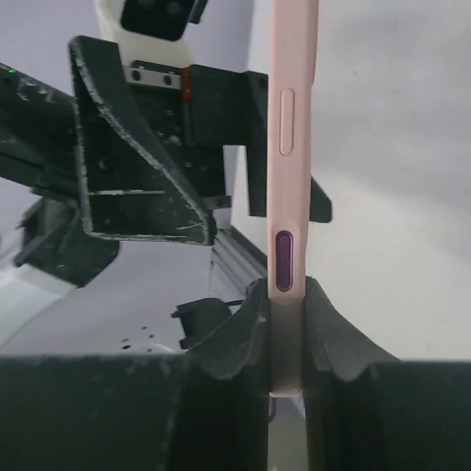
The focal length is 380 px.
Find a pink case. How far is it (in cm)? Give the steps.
Position in the image: (290, 146)
Endpoints: (268, 196), (309, 198)
Size in pixels = sqrt((309 - 268)^2 + (198 - 196)^2) = 41 px
Real size ≈ 1.2 cm
Distance from the camera = focal length * real size / size in pixels = 380 * 1.2 / 41 = 11.1 cm
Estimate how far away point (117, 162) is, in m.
0.203
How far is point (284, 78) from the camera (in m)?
0.100
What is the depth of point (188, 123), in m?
0.246
